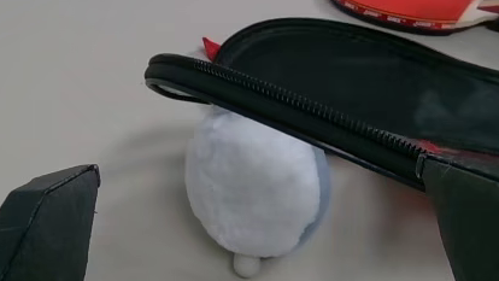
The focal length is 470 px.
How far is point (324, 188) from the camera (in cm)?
20.0
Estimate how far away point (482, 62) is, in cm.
37.4
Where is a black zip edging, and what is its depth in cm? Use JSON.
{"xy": [174, 76], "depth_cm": 14.8}
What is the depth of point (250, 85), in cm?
13.9
